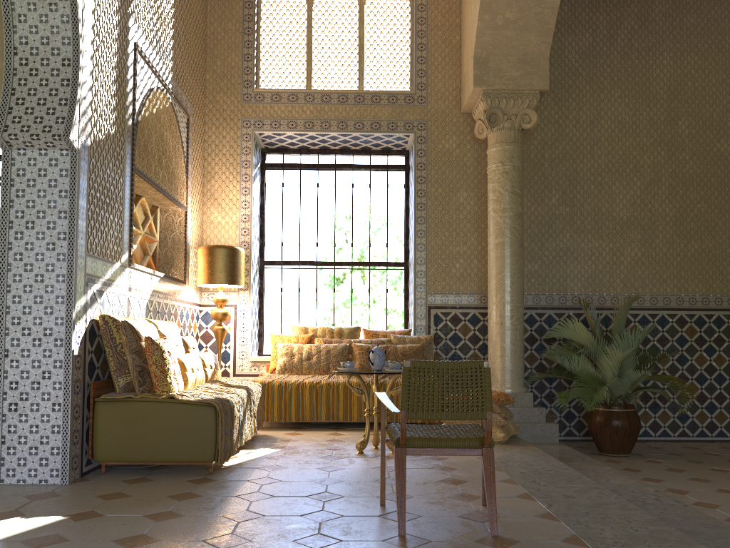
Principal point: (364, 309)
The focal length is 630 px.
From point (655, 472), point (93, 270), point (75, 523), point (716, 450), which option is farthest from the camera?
point (716, 450)

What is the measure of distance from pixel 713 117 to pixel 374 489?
963 cm

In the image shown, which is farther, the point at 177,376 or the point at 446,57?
the point at 446,57

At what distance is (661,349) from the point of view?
10973 mm

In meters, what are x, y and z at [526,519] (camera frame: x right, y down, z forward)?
(1.22, 1.59, 4.78)

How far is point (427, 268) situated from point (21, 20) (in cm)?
693

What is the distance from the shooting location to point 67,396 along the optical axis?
578 centimetres

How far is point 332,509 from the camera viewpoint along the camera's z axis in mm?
5025

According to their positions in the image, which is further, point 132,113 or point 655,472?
point 655,472

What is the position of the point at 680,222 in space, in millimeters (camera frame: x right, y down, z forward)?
(5543, -1515, 11092)

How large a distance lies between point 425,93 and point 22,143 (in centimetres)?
714

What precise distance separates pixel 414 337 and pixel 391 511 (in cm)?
566

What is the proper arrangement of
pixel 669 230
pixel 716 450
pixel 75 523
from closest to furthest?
pixel 75 523, pixel 716 450, pixel 669 230

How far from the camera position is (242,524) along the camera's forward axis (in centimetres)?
460

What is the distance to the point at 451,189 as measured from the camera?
11.0m

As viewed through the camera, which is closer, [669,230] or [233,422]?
[233,422]

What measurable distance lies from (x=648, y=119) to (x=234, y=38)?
7.45 meters

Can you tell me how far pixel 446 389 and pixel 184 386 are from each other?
361 centimetres

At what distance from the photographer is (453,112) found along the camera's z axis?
11.1 metres

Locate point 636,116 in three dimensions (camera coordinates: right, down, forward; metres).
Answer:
(4.81, -3.41, 11.17)

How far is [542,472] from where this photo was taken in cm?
653

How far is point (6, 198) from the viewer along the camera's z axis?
231 inches

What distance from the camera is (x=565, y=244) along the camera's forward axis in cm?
1102
